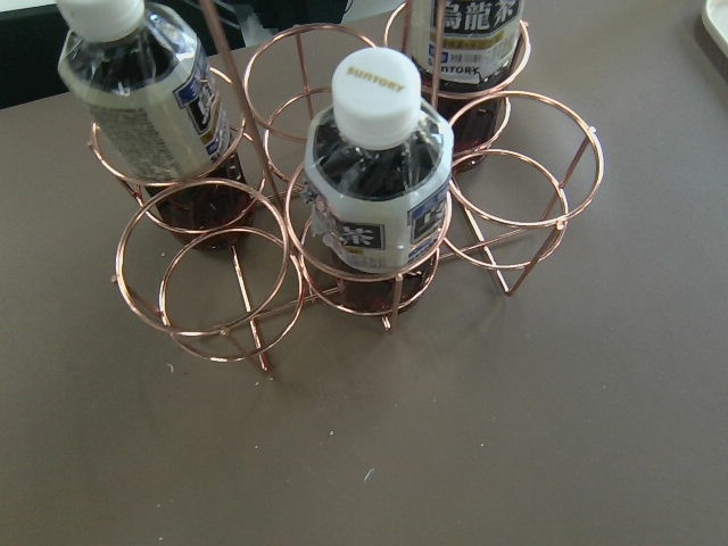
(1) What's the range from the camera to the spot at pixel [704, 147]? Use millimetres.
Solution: approximately 421 mm
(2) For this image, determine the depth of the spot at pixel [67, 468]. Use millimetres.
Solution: approximately 337 mm
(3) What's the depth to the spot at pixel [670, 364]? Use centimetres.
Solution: approximately 35.8 cm
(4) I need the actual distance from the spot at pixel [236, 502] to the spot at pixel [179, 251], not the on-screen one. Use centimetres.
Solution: approximately 16.6 cm
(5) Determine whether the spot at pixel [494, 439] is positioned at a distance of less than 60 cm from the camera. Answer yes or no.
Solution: yes
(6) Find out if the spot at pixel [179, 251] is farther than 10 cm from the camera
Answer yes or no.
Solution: yes
